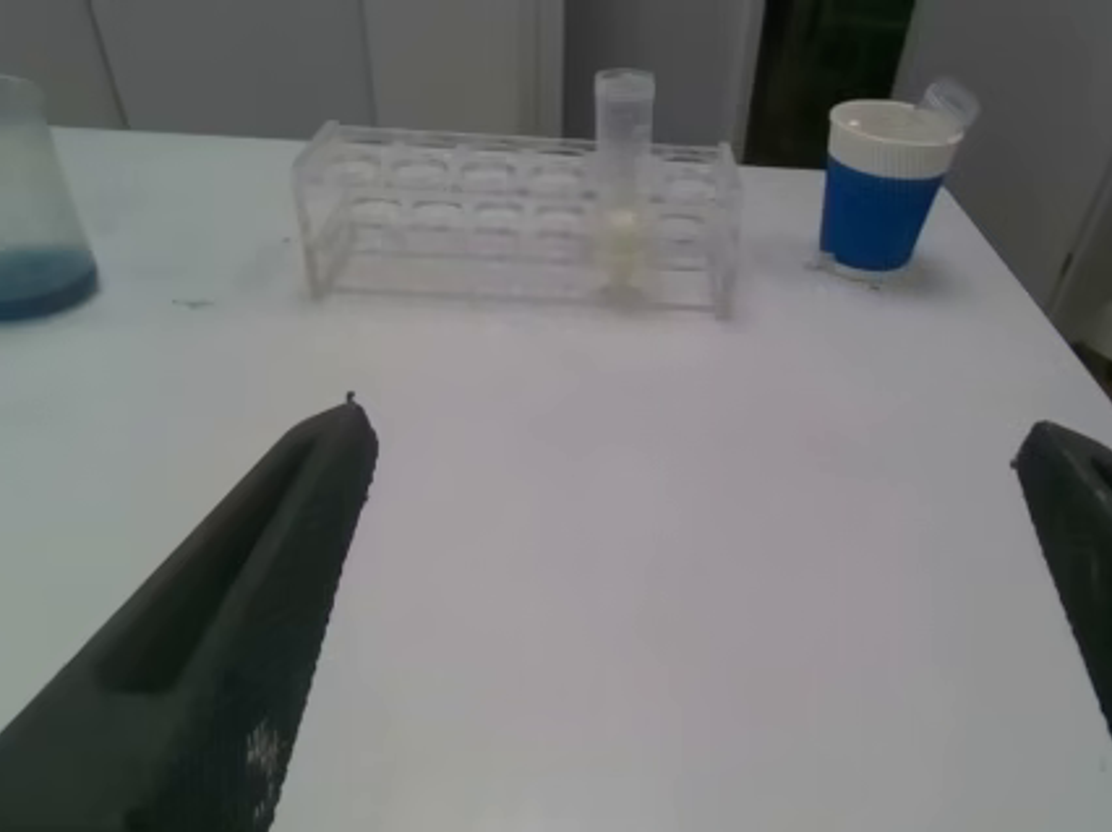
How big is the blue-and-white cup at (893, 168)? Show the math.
Real size ≈ 10.2 cm
Endpoints: (884, 272), (899, 103)
Size in the image = √((899 - 884)² + (272 - 103)²) = 170 px
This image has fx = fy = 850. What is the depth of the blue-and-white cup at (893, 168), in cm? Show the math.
Depth = focal length × real size / size in the image = 850 × 10.2 / 170 = 51.0 cm
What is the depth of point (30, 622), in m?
0.298
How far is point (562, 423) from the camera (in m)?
0.403
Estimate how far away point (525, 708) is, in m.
0.285
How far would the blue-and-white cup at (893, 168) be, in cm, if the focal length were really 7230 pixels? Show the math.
Depth = focal length × real size / size in the image = 7230 × 10.2 / 170 = 433.8 cm
